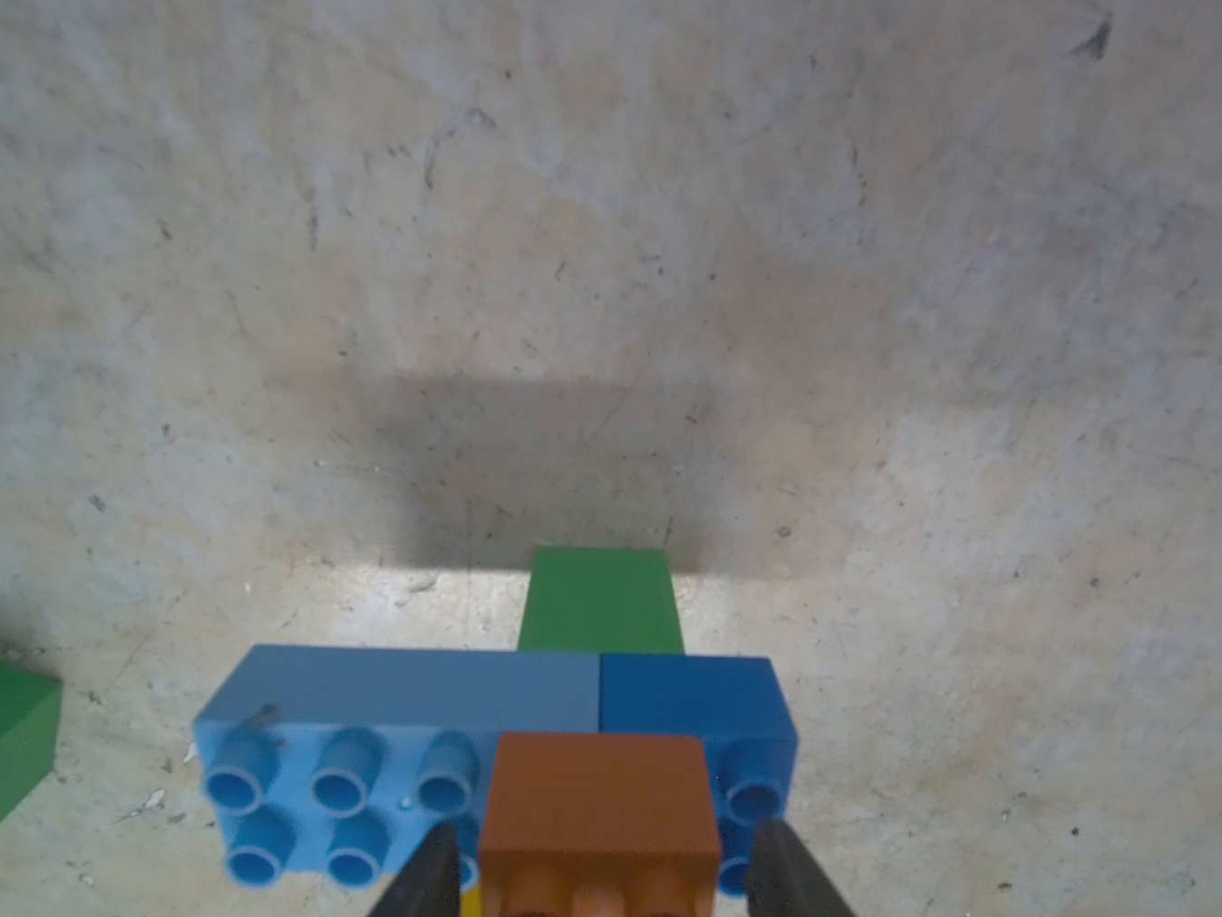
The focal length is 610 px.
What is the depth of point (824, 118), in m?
0.117
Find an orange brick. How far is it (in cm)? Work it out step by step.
Location: (599, 841)
Endpoints: (480, 866), (718, 866)
Size in the image = 718 - 480 = 238 px
Physical size ≈ 3.0 cm
Distance from the camera = focal length * physical size / size in the image = 610 * 3.0 / 238 = 7.7 cm
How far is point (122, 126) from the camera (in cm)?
11.6
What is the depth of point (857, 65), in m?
0.114
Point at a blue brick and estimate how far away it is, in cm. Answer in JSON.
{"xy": [348, 741], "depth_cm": 9.6}
